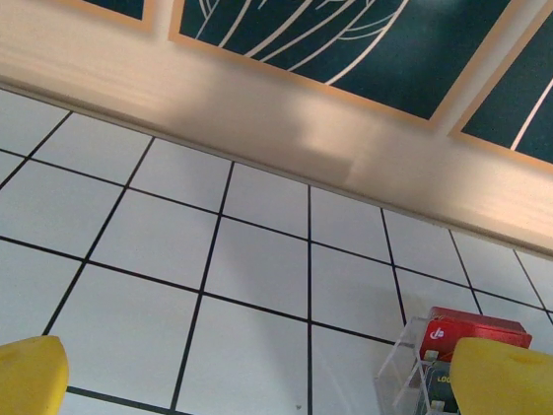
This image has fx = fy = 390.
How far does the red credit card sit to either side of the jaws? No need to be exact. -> Right: 0.14 m
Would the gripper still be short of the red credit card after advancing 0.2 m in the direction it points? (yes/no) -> No
